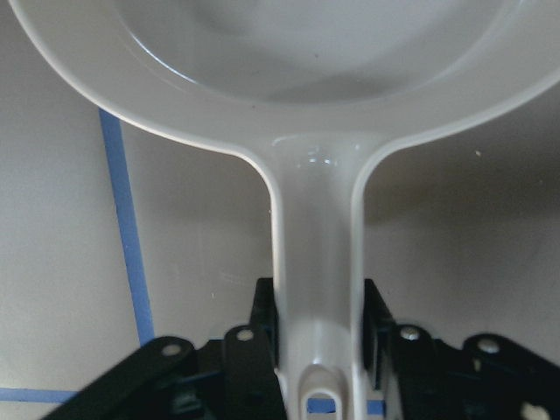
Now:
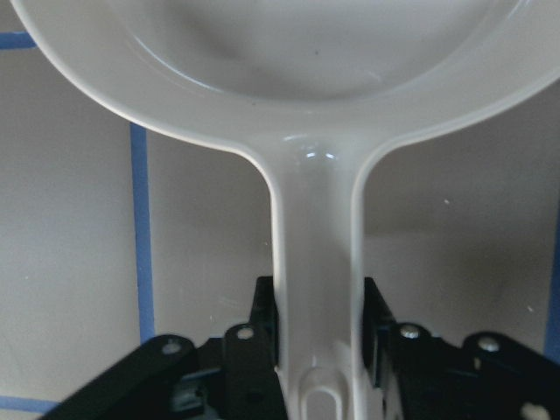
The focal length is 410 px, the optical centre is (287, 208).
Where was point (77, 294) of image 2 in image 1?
[59, 278]
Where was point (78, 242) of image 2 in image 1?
[52, 222]
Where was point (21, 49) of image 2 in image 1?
out of view
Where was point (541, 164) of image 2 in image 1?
out of view
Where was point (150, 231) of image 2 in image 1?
[134, 205]
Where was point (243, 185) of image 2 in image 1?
hidden
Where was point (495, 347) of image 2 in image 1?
on the gripper
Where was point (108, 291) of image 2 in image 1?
[93, 274]
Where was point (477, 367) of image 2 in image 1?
on the gripper
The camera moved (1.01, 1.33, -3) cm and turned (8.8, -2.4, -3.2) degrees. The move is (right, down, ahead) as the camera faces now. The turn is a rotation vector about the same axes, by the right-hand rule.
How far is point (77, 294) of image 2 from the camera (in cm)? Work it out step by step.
In image 1: (59, 278)
Lens distortion: small
Without the rotation = (59, 278) rotated by (-8.8, 2.4, 3.2) degrees = (68, 330)
Parallax in y = 330 − 294 = 36 px
Pixels from centre = 330 − 208 = 122 px
Depth = (focal length × move down − pixels from centre × move ahead) ÷ parallax = (410 × 1.33 − 122 × (-3)) ÷ 36 = (545.3 − (-366)) ÷ 36 = 911.3 ÷ 36 = 25.3 cm
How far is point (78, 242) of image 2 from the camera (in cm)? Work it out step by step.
In image 1: (52, 222)
Lens distortion: small
Without the rotation = (52, 222) rotated by (-8.8, 2.4, 3.2) degrees = (69, 272)
Parallax in y = 272 − 242 = 30 px
Pixels from centre = 272 − 208 = 64 px
Depth = (focal length × move down − pixels from centre × move ahead) ÷ parallax = (410 × 1.33 − 64 × (-3)) ÷ 30 = (545.3 − (-192)) ÷ 30 = 737.3 ÷ 30 = 24.6 cm
